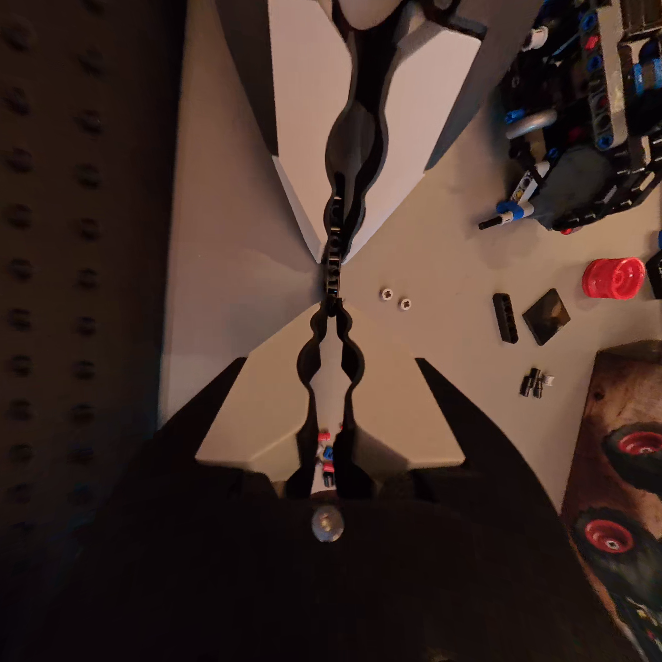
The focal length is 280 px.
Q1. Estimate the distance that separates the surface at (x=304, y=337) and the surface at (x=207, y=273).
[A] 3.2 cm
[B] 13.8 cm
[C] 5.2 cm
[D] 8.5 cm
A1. D

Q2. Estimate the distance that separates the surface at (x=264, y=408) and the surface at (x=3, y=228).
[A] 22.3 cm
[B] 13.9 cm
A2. B

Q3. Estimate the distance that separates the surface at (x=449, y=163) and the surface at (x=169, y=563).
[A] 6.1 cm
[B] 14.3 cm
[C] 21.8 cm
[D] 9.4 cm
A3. C

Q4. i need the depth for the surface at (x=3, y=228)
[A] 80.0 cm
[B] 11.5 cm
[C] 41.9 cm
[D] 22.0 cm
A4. B

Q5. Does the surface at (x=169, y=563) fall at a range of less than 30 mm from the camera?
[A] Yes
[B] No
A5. B

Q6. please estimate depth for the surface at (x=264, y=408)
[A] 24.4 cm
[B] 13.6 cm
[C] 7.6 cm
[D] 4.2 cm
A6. C

